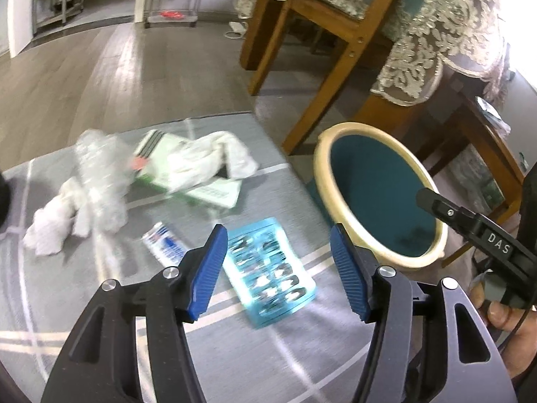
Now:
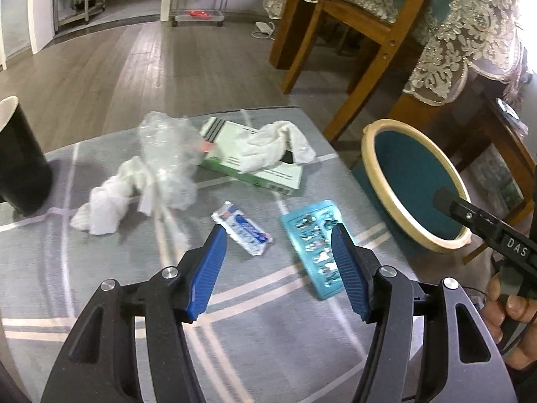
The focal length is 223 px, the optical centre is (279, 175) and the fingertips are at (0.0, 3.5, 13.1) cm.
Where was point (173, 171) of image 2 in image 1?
[103, 192]
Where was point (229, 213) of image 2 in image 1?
[158, 235]
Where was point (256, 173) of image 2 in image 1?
[188, 192]
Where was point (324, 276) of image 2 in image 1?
[260, 303]
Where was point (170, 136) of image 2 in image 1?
[100, 156]
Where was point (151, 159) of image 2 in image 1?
[85, 179]
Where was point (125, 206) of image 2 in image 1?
[67, 227]
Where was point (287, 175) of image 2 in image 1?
[223, 191]
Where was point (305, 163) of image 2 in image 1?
[244, 177]
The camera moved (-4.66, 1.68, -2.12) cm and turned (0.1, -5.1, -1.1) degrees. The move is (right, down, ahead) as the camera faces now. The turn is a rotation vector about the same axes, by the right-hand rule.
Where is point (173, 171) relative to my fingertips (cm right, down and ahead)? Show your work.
Same point in image 1: (103, 192)
Lens distortion: too large to triangulate
Depth ≈ 18.8 cm
Right of the camera ≈ -9.7 cm
Down from the camera ≈ -0.4 cm
From the fingertips = (right, down, depth) − fingertips = (-9.7, -0.4, 18.8) − (0.0, 3.5, 13.1) = (-9.7, -3.9, 5.7) cm
Between the fingers? no
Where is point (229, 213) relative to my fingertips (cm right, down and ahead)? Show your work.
Same point in image 1: (158, 235)
Lens distortion: too large to triangulate
Depth ≈ 20.7 cm
Right of the camera ≈ -4.8 cm
Down from the camera ≈ 3.6 cm
From the fingertips = (right, down, depth) − fingertips = (-4.8, 3.6, 20.7) − (0.0, 3.5, 13.1) = (-4.8, 0.1, 7.6) cm
Between the fingers? no
